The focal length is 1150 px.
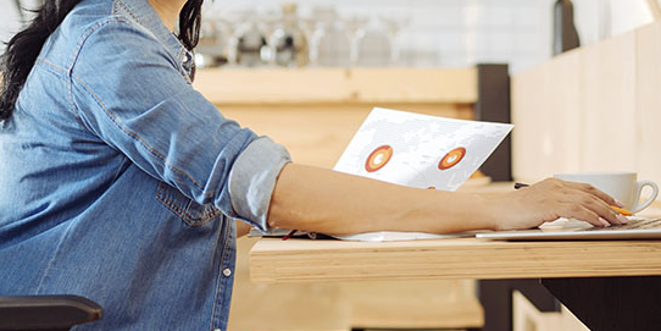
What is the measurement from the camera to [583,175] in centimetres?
133

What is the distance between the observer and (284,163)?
1167 mm

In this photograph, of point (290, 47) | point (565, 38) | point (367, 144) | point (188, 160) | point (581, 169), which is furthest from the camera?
point (290, 47)

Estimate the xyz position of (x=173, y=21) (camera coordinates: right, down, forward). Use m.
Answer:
(-0.20, -0.19, 1.47)

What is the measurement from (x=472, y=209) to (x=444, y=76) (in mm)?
1836

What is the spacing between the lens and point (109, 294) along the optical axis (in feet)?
4.02

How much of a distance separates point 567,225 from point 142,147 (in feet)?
1.47

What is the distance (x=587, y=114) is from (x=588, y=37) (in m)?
1.27

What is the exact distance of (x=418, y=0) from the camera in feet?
14.3

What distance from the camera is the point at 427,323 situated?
2.62 meters

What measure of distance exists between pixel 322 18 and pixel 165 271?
3.10 meters

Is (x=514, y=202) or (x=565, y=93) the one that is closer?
(x=514, y=202)

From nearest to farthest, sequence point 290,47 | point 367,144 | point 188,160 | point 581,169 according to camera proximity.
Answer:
point 188,160, point 367,144, point 581,169, point 290,47

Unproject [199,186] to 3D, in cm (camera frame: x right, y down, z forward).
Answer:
(-13, 2, 115)

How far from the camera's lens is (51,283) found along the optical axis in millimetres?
1232

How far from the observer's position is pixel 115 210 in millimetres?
1241

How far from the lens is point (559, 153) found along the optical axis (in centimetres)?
244

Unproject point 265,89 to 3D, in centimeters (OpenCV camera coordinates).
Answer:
(-17, -19, 296)

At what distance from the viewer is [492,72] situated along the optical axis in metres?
3.00

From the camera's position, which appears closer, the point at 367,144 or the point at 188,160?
the point at 188,160

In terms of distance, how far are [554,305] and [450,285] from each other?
64 centimetres

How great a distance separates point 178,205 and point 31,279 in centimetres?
18

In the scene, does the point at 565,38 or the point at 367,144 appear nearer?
the point at 367,144
